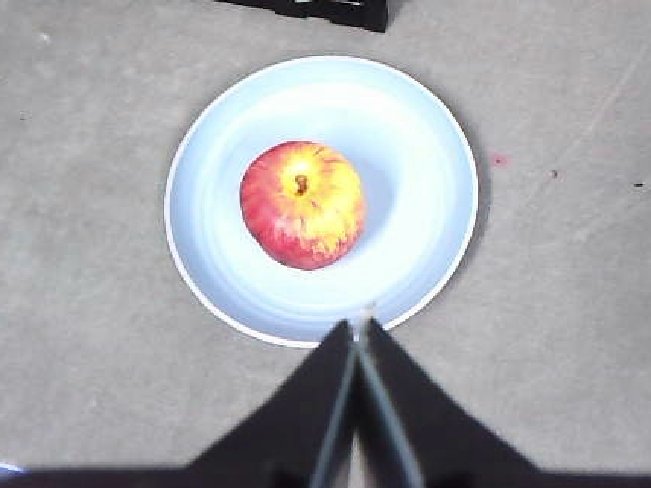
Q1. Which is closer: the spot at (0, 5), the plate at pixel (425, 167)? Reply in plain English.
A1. The plate at pixel (425, 167), I think.

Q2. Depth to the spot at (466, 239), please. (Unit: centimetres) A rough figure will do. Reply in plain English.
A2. Somewhere near 41 centimetres.

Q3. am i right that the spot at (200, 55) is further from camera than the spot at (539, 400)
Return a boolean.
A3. True

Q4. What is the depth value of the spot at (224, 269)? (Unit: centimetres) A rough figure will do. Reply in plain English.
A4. About 44 centimetres.

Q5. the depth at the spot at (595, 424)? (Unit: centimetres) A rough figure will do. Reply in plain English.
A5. 39 centimetres.

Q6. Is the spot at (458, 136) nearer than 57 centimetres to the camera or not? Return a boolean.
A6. True

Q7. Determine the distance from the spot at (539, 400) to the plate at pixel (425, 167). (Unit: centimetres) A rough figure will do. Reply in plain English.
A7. I get 16 centimetres.

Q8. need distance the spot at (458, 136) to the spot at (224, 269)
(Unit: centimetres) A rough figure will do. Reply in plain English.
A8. They're about 17 centimetres apart.

